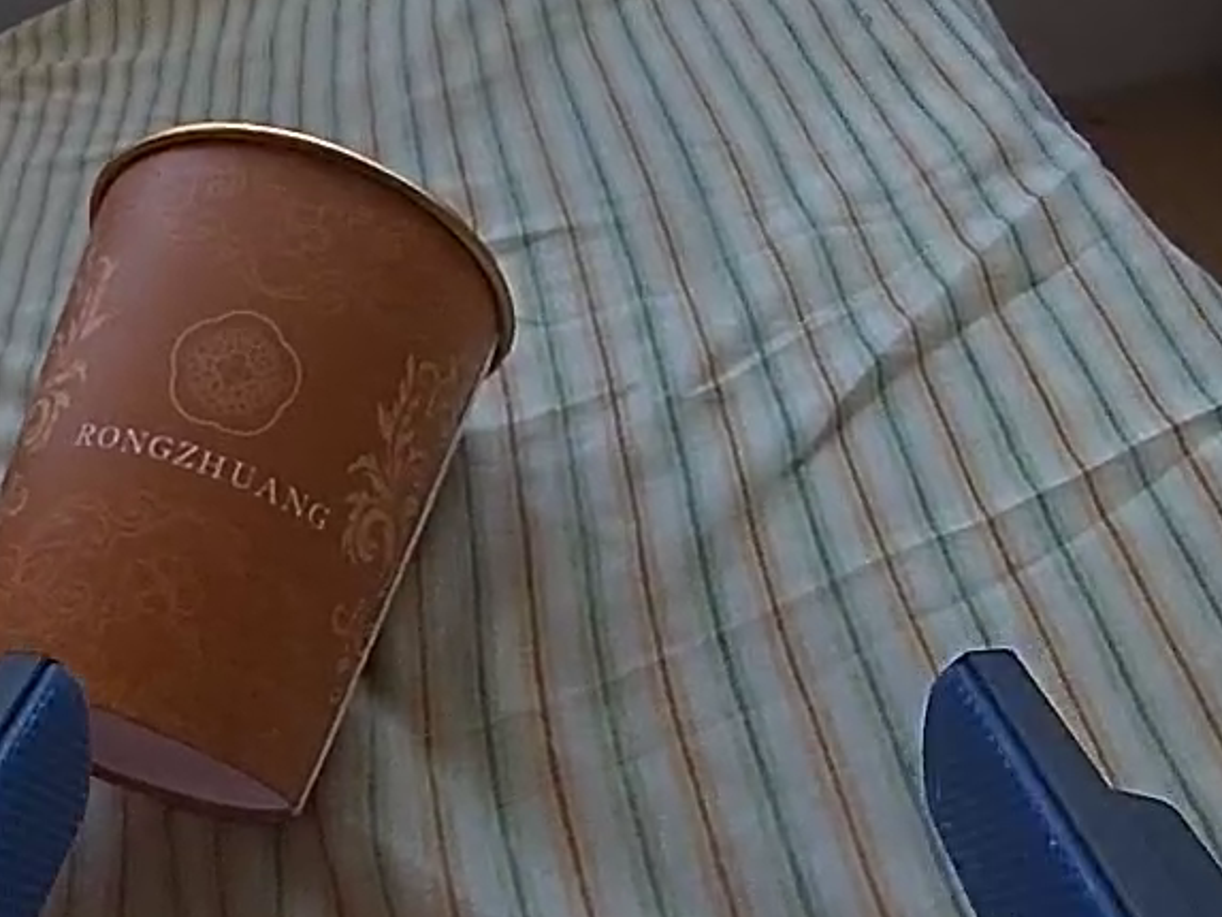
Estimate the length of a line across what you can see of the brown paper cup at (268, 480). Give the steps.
Physical span ≈ 5.5 cm
Endpoints: (39, 380), (412, 543)
Span in the image = √((412 - 39)² + (543 - 380)²) = 407 px
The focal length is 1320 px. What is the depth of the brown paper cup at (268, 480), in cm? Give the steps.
Distance = focal length × physical span / span in the image = 1320 × 5.5 / 407 = 17.8 cm
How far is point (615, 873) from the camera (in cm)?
16.5
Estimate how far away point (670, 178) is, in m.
0.269
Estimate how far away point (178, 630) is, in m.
0.150
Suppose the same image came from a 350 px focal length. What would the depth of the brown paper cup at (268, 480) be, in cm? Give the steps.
Distance = focal length × physical span / span in the image = 350 × 5.5 / 407 = 4.7 cm
